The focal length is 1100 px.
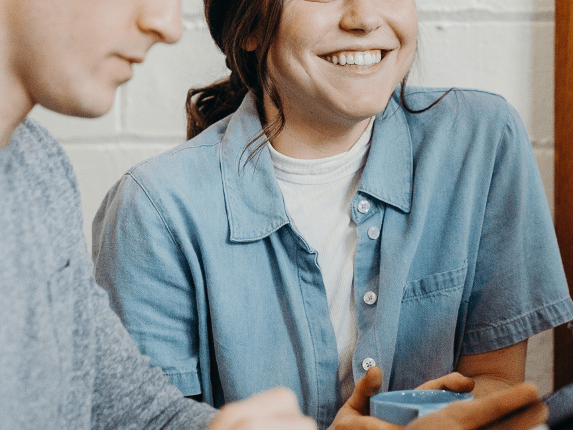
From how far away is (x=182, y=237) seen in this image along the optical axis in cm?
141

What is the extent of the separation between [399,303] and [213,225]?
0.26 m

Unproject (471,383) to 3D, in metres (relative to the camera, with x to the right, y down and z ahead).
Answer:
(0.20, 0.19, 1.21)

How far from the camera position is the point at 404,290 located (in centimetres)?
146

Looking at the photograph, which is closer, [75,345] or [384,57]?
[75,345]

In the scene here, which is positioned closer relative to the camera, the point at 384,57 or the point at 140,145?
the point at 384,57

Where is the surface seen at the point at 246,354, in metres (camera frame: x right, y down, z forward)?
(-0.05, 0.17, 1.43)

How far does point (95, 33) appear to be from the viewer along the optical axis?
0.85 m

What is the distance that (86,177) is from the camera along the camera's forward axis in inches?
74.1

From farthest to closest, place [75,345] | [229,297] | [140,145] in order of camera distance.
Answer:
[140,145] > [229,297] > [75,345]

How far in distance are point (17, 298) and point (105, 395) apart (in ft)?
0.69

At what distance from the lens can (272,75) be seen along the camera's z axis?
1.49m

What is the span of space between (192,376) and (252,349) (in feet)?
0.26

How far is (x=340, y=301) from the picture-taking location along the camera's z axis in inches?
57.6

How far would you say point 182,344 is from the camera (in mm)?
1434

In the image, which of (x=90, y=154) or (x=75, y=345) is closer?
(x=75, y=345)

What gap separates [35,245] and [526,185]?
0.76 metres

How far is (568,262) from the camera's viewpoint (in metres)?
1.64

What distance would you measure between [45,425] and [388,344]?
58cm

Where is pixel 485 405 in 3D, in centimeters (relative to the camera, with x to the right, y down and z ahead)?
(16, 16, 91)

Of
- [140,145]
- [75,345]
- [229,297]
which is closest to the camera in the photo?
[75,345]

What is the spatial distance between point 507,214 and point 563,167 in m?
0.19

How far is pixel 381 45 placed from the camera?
1.43 m
